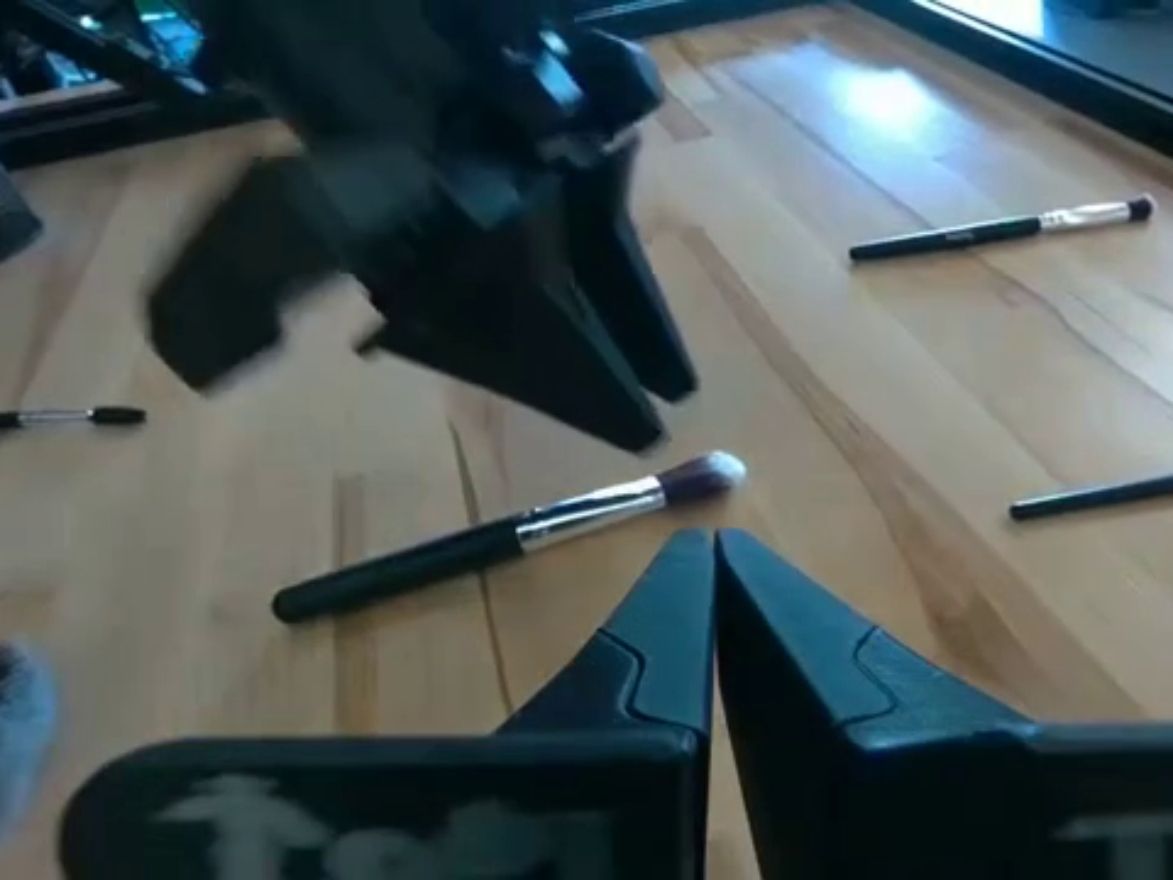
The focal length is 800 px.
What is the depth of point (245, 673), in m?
0.226
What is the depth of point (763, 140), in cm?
45.2
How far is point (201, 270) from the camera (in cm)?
14.1
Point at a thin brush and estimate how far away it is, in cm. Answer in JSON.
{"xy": [709, 475], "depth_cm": 25.2}
